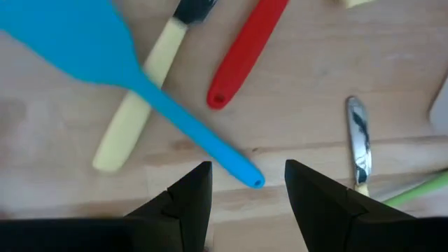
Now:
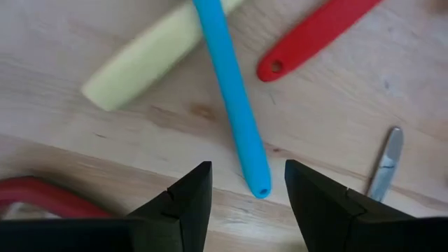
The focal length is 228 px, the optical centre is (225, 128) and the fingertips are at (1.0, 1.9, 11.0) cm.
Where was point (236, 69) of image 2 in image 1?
[185, 114]
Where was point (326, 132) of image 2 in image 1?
[289, 123]
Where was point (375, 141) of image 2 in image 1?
[338, 113]
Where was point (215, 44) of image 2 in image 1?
[161, 108]
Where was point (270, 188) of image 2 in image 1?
[263, 179]
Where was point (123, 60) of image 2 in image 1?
[110, 138]
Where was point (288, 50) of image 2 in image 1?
[222, 84]
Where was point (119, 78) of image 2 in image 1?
[113, 149]
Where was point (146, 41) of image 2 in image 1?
[118, 123]
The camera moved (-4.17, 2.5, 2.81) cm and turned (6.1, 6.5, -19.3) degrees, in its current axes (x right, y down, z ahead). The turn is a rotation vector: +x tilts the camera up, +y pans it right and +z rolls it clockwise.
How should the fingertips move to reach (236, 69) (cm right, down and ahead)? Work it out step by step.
Same point in image 1: (185, 114)
Lens distortion: small
Corrected for the turn = (185, 114) rotated by (-6.1, -6.5, 19.3) degrees = (161, 121)
Disparity in x = 161 − 236 = -75 px
Pixels from centre = 161 − 225 = -64 px
Depth = (focal length × move right − pixels from centre × move ahead) ÷ disparity = (228 × (-4.17) − (-64) × 2.81) ÷ (-75) = (-950.76 − (-179.84)) ÷ (-75) = -770.92 ÷ (-75) = 10.3 cm
Right of the camera = (x − centre x) × depth ÷ focal length = (236 − 225) × 10.3 ÷ 228 = 0.5 cm
Down from the camera = (y − centre y) × depth ÷ focal length = (69 − 128) × 10.3 ÷ 228 = -2.7 cm
From the fingertips = (right, down, depth) − fingertips = (0.5, -2.7, 10.3) − (1.0, 1.9, 11.0) = (-0.5, -4.6, -0.7) cm
Would the fingertips close on that exact spot? no
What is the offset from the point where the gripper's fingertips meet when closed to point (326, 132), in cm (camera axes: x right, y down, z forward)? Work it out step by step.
Same point in image 1: (289, 123)
Lens distortion: small
Corrected for the turn = (289, 123) rotated by (-6.1, -6.5, 19.3) degrees = (257, 164)
Disparity in x = 257 − 326 = -69 px
Pixels from centre = 257 − 225 = 32 px
Depth = (focal length × move right − pixels from centre × move ahead) ÷ disparity = (228 × (-4.17) − 32 × 2.81) ÷ (-69) = (-950.76 − 89.92) ÷ (-69) = -1040.68 ÷ (-69) = 15.1 cm
Right of the camera = (x − centre x) × depth ÷ focal length = (326 − 225) × 15.1 ÷ 228 = 6.7 cm
Down from the camera = (y − centre y) × depth ÷ focal length = (132 − 128) × 15.1 ÷ 228 = 0.3 cm
From the fingertips = (right, down, depth) − fingertips = (6.7, 0.3, 15.1) − (1.0, 1.9, 11.0) = (5.7, -1.6, 4.1) cm
Would the fingertips close on that exact spot? no
